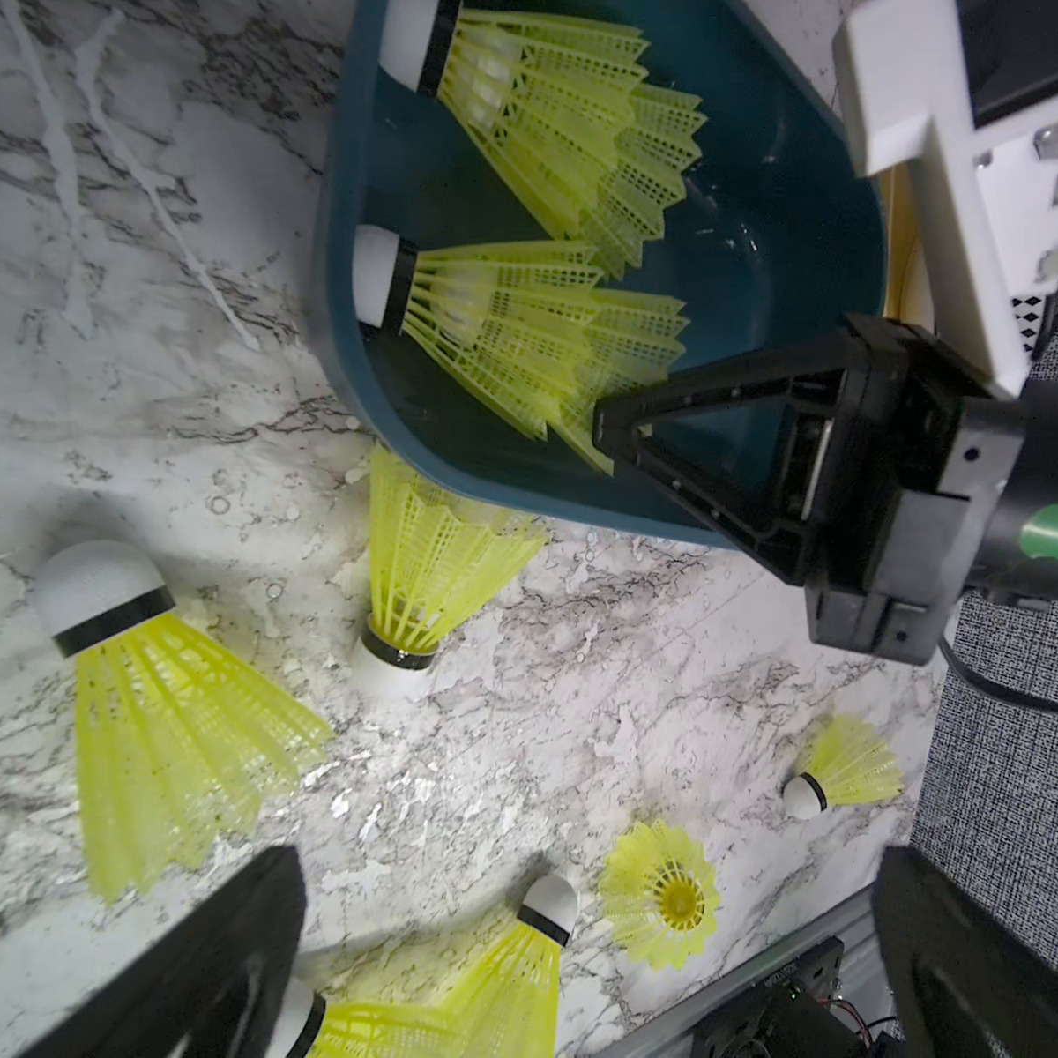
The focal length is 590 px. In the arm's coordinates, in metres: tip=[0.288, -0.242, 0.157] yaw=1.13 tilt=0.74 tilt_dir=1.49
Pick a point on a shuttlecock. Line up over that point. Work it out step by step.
Shuttlecock: pixel (658, 890)
Spot straight below the gripper: (305, 619)
Gap right in the picture ≈ 0.163 m
Gap up in the picture ≈ -0.183 m
Picture right, in the arm's axes = (cos(yaw), sin(yaw)) = (cos(1.13), sin(1.13)) = (0.427, 0.904)
Picture up, in the arm's axes = (-sin(yaw), cos(yaw)) = (-0.904, 0.427)
Move = gap right × picture right + gap up × picture up = 0.163 × (0.427, 0.904) + (-0.183) × (-0.904, 0.427) = (0.235, 0.069) m
New position = tip + move = (0.288, -0.242) + (0.235, 0.069) = (0.523, -0.173) m
Distance to move = √(0.235² + 0.069²) = 0.245 m
Lined up before the move (within 0.02 m)? 0.245 ≥ 0.02, so no
